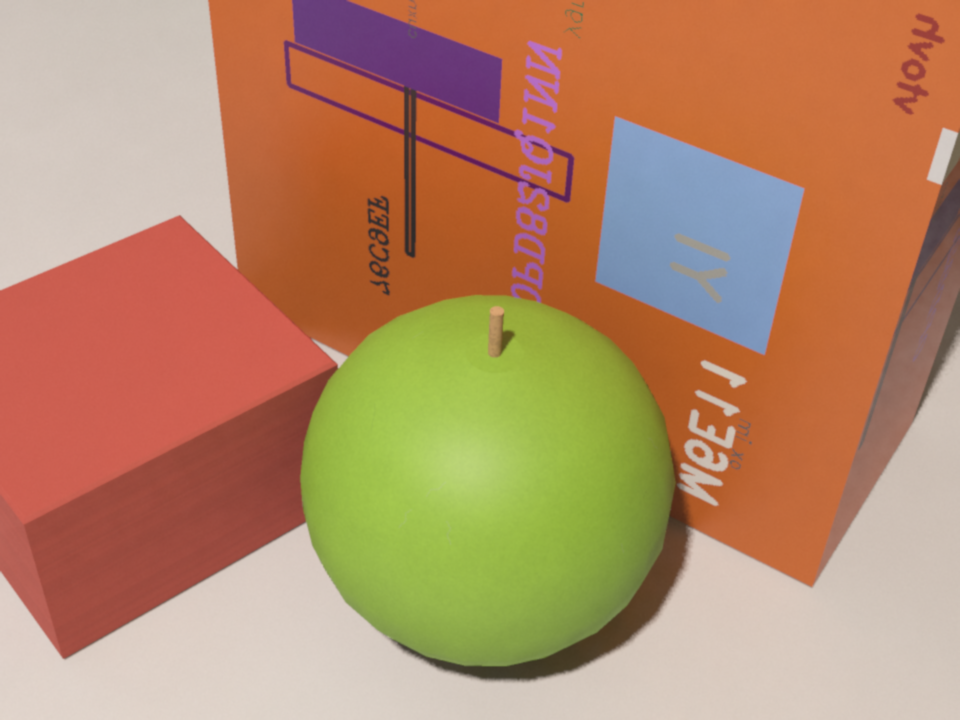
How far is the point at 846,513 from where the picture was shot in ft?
0.989

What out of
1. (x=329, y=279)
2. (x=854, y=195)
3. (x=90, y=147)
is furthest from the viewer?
(x=90, y=147)

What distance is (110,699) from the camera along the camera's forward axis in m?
0.278

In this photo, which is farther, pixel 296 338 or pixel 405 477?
pixel 296 338

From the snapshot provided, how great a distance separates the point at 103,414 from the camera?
27.4 cm

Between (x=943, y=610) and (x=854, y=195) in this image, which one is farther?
(x=943, y=610)

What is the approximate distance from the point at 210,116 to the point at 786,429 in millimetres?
223

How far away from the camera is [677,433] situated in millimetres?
299

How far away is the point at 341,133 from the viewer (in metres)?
0.305

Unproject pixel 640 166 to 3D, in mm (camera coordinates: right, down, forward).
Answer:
(30, -36, 263)

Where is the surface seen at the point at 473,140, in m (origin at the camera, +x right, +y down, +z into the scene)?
(-0.001, -0.044, 0.283)

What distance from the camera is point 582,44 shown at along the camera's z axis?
10.01 inches

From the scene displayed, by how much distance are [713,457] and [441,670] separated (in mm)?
72

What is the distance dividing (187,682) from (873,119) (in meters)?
0.169

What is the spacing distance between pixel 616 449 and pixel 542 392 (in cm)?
1.7

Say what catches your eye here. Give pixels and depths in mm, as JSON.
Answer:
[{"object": "box", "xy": [144, 428], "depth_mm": 271}]

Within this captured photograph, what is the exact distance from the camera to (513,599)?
9.74 inches

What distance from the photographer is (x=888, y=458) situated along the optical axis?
0.327m
